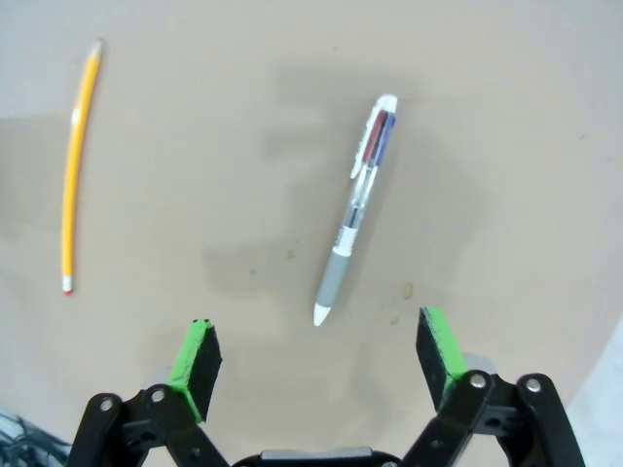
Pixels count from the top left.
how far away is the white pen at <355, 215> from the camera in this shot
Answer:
20.0 centimeters
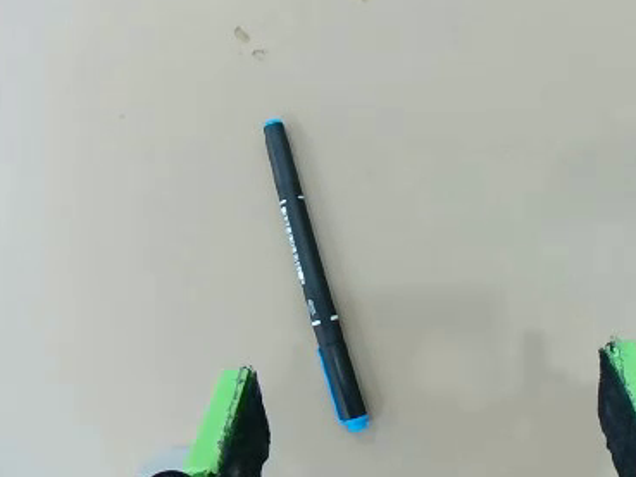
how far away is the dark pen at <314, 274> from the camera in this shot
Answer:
24.8 centimeters
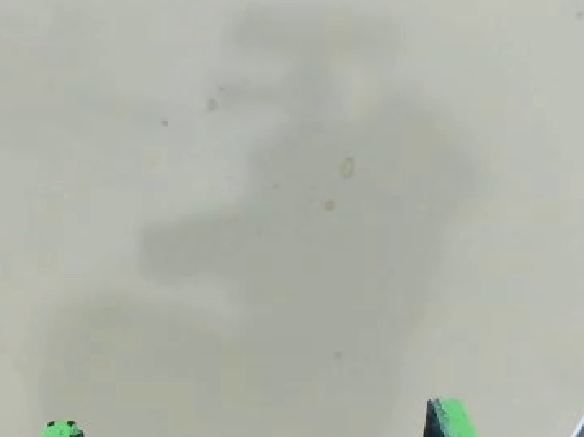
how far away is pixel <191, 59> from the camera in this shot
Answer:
29.8 centimeters
